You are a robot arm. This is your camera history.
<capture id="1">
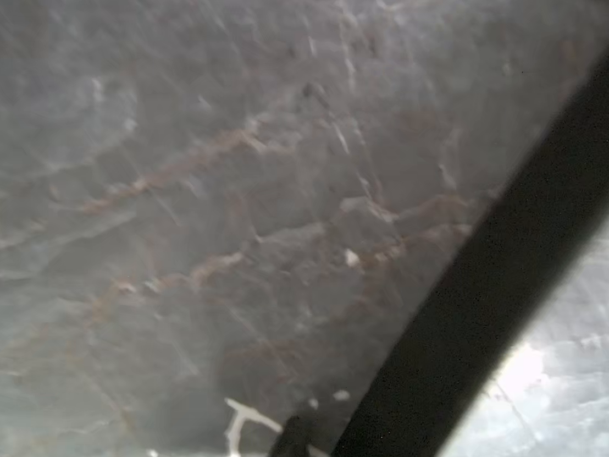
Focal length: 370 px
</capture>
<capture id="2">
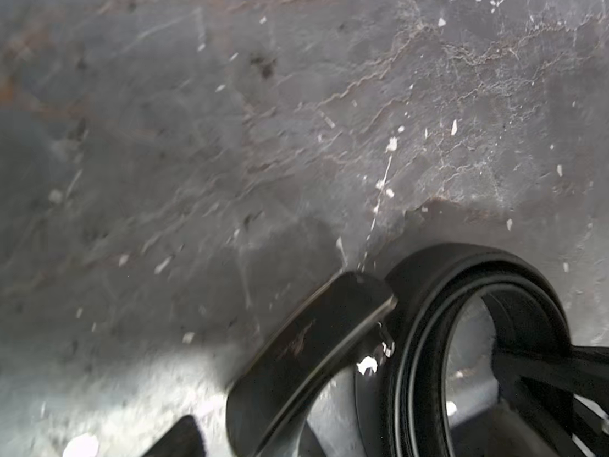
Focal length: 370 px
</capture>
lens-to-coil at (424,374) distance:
13.5 cm.
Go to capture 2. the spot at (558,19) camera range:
19.6 cm.
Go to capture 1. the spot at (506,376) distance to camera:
8.6 cm.
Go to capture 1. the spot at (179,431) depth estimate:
9.4 cm.
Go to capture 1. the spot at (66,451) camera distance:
9.6 cm.
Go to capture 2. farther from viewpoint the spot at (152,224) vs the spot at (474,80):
The spot at (474,80).
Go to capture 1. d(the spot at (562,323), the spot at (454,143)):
5.0 cm.
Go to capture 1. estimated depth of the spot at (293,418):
9.1 cm.
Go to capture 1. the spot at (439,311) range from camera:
8.3 cm.
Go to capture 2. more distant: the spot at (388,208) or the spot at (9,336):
The spot at (388,208).
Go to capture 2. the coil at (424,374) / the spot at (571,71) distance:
19.2 cm.
